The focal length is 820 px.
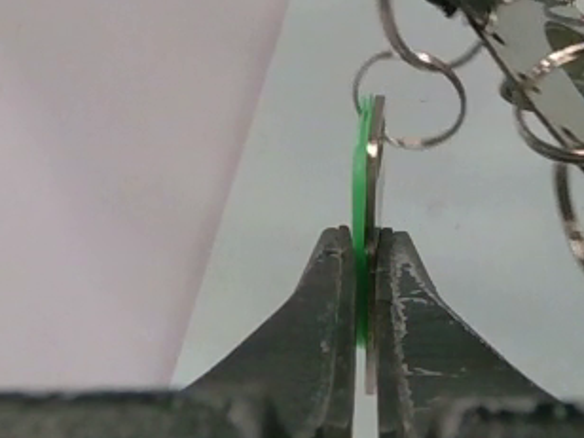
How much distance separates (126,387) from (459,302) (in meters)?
0.357

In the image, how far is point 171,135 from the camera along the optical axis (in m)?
0.755

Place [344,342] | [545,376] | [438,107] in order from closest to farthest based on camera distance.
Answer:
[344,342]
[545,376]
[438,107]

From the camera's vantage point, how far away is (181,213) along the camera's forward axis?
0.770 meters

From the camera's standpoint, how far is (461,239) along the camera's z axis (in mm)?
540

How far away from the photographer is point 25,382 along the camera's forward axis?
712mm

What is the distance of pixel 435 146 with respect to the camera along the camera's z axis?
1.907 feet

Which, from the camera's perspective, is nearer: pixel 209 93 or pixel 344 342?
pixel 344 342

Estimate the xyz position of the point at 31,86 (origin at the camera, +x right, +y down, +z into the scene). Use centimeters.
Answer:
(-20.9, -10.9, 68.1)

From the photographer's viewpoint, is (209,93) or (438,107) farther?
(209,93)

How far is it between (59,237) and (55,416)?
69.8 centimetres

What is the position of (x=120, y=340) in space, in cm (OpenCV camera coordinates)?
(-14.8, 10.5, 75.3)

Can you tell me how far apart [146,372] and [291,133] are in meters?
0.253

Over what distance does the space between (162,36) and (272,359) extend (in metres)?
0.680

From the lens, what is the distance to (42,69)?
0.684 meters

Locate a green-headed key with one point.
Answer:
(361, 188)

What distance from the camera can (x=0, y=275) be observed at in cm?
68.8

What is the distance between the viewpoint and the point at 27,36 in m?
0.674
